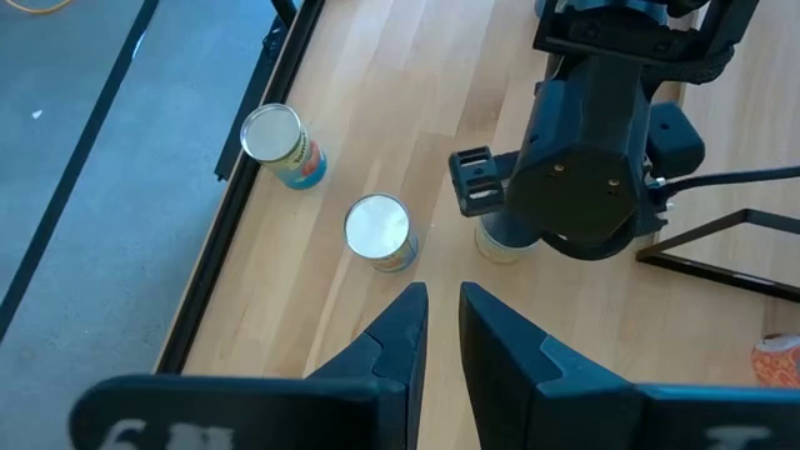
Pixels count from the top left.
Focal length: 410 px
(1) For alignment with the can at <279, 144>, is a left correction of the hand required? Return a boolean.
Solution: true
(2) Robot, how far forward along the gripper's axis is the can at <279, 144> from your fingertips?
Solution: 13.8 inches
